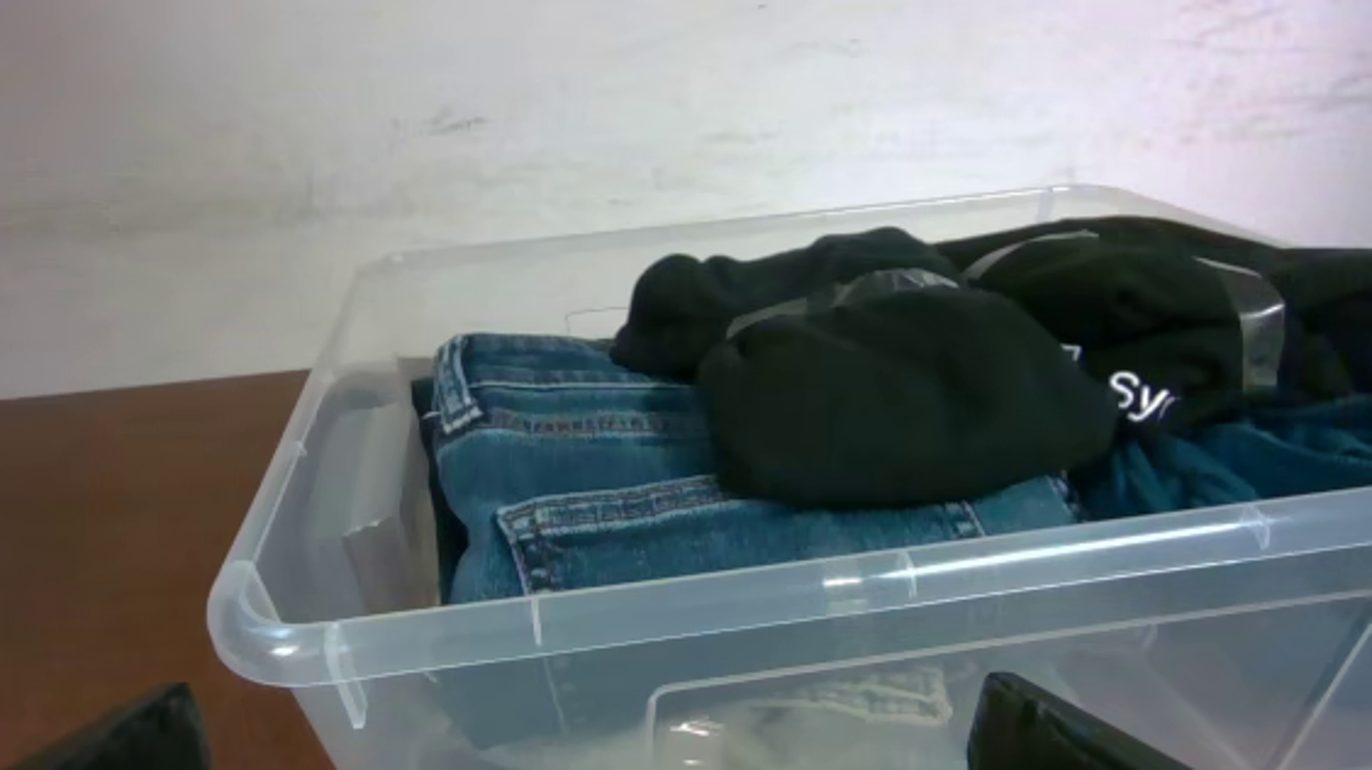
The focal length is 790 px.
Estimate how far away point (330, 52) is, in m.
0.516
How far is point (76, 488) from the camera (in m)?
0.493
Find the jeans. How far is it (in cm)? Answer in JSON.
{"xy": [1287, 452], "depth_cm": 23.2}
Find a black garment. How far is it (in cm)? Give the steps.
Position in the image: (893, 400)
Endpoints: (713, 425), (1080, 373)
Span in pixels = √((1080 - 713)² + (425 - 373)²) = 371 px
Real span ≈ 11.4 cm
Depth = focal length · real span / span in pixels = 790 · 11.4 / 371 = 24.3 cm
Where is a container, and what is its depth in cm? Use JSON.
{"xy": [617, 729], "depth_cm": 20.8}
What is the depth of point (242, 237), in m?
0.573
